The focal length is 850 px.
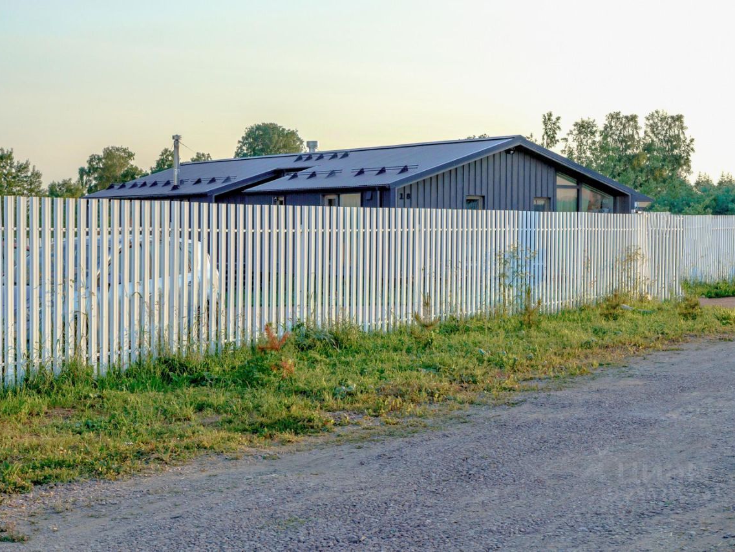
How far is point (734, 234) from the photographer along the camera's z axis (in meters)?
23.9

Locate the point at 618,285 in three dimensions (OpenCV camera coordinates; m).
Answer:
(4.92, 0.18, 16.60)

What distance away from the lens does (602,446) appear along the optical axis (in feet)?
21.0

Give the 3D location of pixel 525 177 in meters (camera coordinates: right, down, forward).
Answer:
(4.56, -2.83, 24.42)

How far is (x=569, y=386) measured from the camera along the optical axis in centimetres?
894

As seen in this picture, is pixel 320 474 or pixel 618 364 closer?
pixel 320 474

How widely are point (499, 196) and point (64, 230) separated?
16.7 meters

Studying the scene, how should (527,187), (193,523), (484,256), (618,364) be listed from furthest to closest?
(527,187) → (484,256) → (618,364) → (193,523)

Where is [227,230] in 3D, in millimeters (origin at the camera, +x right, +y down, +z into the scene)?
(-1661, -546, 10152)

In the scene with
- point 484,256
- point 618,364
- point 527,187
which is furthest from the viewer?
point 527,187

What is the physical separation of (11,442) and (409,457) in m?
2.93

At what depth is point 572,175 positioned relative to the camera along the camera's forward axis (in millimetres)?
25859

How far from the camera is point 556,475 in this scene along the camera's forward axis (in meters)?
5.64

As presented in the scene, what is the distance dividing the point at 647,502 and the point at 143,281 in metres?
6.01

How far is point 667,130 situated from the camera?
260 ft

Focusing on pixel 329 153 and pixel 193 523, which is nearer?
pixel 193 523

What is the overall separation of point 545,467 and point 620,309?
9281 mm

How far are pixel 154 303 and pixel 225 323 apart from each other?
1002 millimetres

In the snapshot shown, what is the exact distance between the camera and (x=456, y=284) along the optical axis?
13324mm

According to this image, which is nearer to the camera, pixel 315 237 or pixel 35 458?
pixel 35 458

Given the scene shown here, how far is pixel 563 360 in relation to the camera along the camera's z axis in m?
10.3

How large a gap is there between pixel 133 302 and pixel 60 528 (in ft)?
15.2

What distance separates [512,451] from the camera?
6296mm
